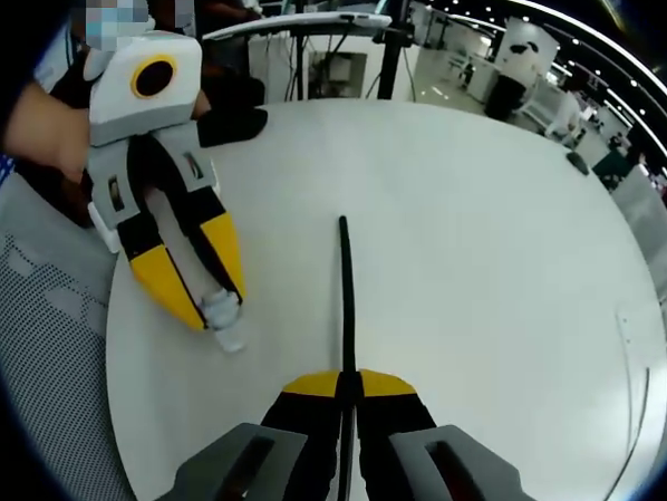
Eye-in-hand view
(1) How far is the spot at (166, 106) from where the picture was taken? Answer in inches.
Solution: ~3.8 in.
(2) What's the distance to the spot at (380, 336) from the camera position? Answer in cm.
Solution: ~13.5 cm.
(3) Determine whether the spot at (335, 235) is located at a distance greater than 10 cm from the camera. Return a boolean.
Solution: True
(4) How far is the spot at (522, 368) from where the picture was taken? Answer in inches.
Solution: ~4.7 in.
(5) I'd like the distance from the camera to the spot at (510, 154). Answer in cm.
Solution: ~29.2 cm.
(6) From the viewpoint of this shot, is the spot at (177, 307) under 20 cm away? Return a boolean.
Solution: True
